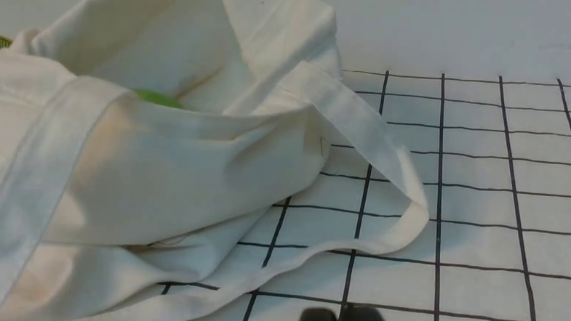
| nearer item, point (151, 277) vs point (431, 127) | Point (151, 277) |
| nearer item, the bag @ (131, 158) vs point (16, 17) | The bag @ (131, 158) |
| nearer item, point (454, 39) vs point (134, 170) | Point (134, 170) |
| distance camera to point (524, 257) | 37.9cm |
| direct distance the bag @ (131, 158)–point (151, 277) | 6.7cm |
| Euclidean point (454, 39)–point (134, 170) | 34.6cm |
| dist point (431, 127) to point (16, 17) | 38.0cm |
